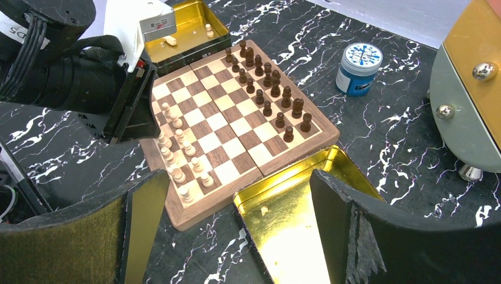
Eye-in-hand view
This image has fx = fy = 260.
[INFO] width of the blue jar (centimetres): 6.3
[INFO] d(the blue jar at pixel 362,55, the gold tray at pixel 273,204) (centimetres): 28.8
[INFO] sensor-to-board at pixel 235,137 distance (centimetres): 41.4
